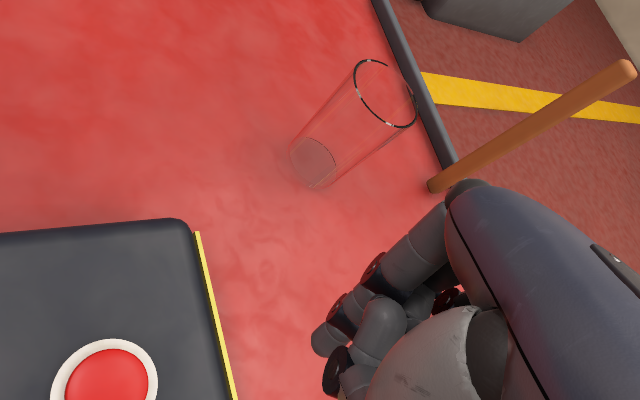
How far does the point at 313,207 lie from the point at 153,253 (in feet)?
0.673

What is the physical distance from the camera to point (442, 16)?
2.725 meters

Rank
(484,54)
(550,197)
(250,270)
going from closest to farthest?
(250,270)
(550,197)
(484,54)

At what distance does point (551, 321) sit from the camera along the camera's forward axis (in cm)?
8.1

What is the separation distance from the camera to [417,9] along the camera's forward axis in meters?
2.674

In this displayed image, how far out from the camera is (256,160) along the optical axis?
44.3cm

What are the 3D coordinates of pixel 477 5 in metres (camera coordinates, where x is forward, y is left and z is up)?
(2.729, -0.977, 1.207)

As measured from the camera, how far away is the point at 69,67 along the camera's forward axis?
1.240 ft

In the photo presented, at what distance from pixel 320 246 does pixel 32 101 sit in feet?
0.906

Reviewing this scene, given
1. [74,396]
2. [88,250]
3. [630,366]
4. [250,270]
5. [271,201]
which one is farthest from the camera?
[271,201]

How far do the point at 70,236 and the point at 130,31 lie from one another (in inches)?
9.97

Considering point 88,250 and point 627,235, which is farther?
point 627,235

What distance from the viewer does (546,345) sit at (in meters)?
0.078

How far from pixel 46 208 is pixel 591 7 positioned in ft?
19.975

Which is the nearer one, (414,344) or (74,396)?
(414,344)

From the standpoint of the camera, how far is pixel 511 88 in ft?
9.469

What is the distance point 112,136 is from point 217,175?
0.309 feet

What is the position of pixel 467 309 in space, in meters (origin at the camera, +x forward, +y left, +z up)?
(0.099, -0.033, -0.025)

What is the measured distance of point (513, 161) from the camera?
2.516 meters

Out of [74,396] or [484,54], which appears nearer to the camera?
[74,396]

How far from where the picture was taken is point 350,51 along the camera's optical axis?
609 millimetres

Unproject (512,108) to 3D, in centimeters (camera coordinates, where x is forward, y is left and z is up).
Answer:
(276.9, -121.2, 57.6)
